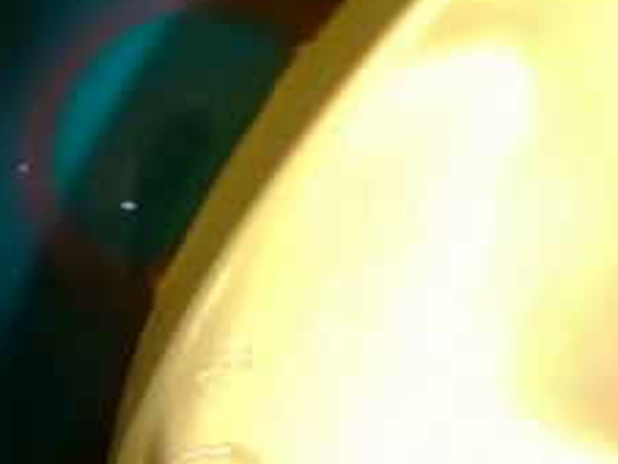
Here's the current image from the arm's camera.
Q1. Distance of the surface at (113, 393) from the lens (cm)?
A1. Approximately 8.9 centimeters.

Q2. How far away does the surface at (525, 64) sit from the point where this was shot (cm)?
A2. About 8.8 centimeters from the camera.

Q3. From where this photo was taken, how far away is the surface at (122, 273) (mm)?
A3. Maybe 83 millimeters.

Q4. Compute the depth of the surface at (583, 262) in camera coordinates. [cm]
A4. 10.5 centimeters from the camera.

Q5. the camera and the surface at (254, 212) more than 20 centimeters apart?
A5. no

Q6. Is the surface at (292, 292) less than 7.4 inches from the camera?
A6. yes

